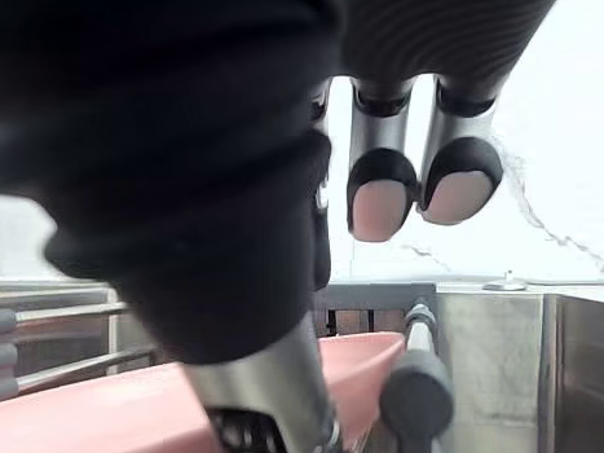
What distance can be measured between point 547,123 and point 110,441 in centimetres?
46.5

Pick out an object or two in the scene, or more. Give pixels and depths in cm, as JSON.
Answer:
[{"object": "plate", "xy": [45, 445], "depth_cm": 7.8}]

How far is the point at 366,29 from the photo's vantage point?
0.070 meters

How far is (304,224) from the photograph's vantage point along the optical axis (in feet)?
0.204

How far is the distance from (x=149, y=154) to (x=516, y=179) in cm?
43.5

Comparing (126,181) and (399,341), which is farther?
(399,341)

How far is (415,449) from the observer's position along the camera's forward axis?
8.7cm

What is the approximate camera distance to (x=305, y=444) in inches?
3.03

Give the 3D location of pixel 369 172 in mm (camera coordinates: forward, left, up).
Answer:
(123, -21, 17)

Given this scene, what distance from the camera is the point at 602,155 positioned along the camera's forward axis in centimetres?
38.3

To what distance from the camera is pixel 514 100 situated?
0.416 m

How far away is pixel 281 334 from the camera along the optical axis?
65mm

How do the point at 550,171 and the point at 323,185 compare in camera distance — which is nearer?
the point at 323,185

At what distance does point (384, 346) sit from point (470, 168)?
0.073 metres

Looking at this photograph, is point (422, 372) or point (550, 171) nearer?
point (422, 372)

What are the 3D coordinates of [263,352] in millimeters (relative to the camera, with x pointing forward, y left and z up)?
(65, 6, -21)

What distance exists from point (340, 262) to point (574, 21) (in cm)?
35.5

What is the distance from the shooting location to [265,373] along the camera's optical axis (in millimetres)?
67
